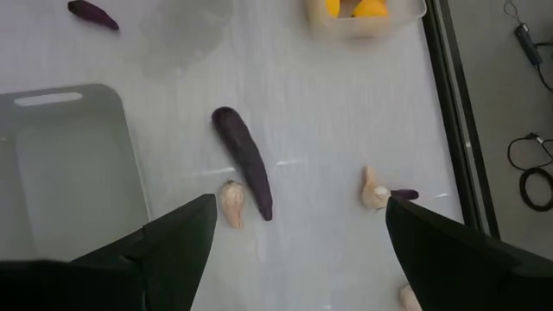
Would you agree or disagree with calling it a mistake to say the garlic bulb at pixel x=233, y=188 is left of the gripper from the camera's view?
Disagree.
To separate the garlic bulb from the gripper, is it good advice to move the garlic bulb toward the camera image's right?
No.
